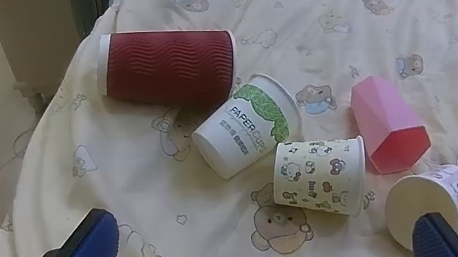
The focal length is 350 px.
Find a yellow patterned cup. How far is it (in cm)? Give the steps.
Position in the image: (318, 176)
Edge pixels: (274, 171), (364, 176)
Span in the image = √((364 − 274)² + (176 − 171)²) = 90 px
Physical span ≈ 7.1 cm
Depth = focal length × physical span / span in the image = 350 × 7.1 / 90 = 27.6 cm
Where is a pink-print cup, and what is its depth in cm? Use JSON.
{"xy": [428, 202], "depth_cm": 24.8}
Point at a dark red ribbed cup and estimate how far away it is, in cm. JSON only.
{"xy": [168, 68], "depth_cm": 30.6}
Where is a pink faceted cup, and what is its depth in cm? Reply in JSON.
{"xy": [386, 128], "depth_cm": 31.0}
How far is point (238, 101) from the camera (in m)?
0.30
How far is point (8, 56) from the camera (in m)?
0.81
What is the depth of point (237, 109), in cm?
29.9
